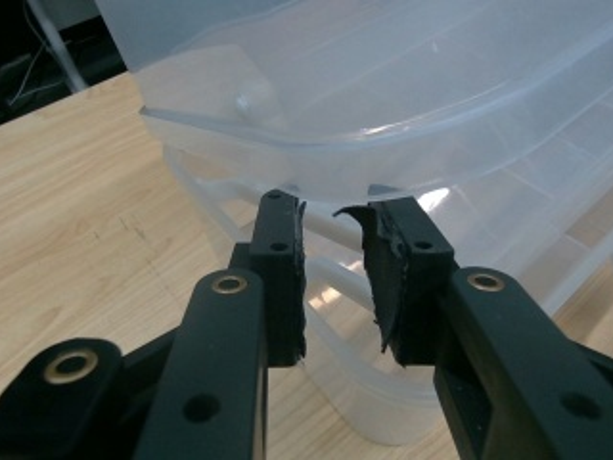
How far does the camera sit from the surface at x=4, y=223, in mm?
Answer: About 323 millimeters.
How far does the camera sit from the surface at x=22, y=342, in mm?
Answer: About 259 millimeters.
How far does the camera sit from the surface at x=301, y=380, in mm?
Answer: About 234 millimeters.
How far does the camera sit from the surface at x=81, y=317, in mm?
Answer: About 268 millimeters.
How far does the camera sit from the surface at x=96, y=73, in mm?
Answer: About 1675 millimeters.
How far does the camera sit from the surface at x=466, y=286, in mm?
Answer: About 77 millimeters.
